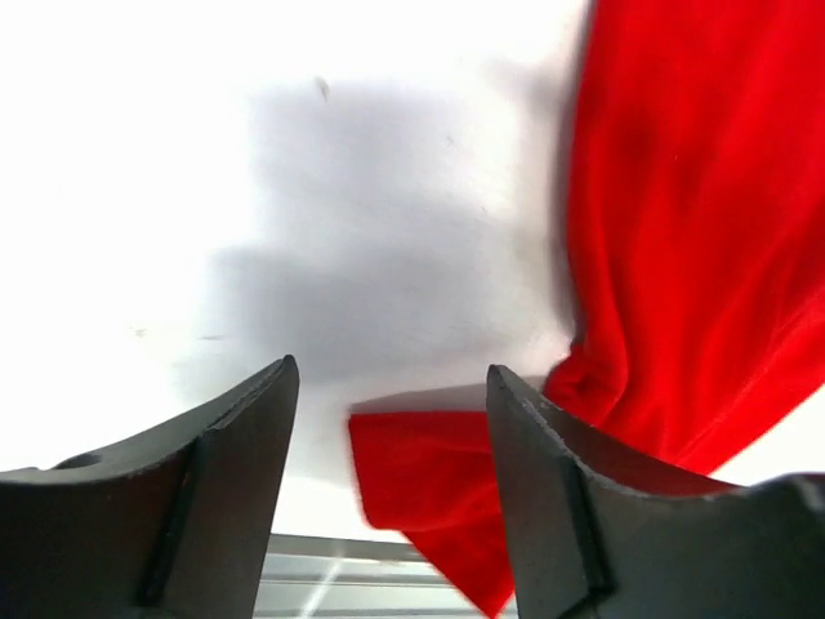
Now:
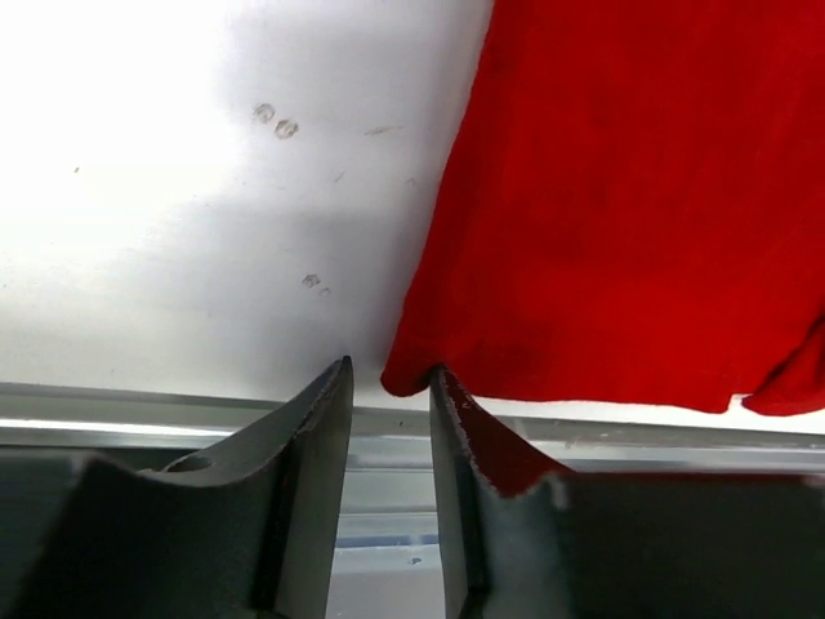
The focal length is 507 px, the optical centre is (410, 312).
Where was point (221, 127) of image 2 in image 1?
[83, 329]
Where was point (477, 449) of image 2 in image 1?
on the gripper
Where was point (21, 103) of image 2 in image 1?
out of view
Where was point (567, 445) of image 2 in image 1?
[377, 562]
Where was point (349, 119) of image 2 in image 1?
[186, 330]
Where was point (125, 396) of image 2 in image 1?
out of view
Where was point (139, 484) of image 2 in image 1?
on the gripper
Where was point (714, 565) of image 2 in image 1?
on the gripper
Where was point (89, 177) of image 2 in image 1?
out of view
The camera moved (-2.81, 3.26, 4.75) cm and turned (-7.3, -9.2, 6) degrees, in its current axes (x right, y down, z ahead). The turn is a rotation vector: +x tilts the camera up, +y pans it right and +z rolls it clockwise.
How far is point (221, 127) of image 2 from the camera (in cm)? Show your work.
Match in image 1: (83, 329)
Lens distortion: small
Without the rotation = (83, 329) rotated by (7.3, 9.2, -6) degrees = (188, 293)
Parallax in y = 293 - 127 = 166 px
Pixels from centre = 293 - 312 = -19 px
Depth = (focal length * move down - pixels from centre * move ahead) / parallax = (507 * 3.26 - (-19) * 4.75) / 166 = (1652.82 - (-90.25)) / 166 = 1743.07 / 166 = 10.5 cm
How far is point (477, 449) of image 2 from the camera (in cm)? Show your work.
Match in image 1: it moves with the camera, so can't triangulate
Depth ~ 8.3 cm
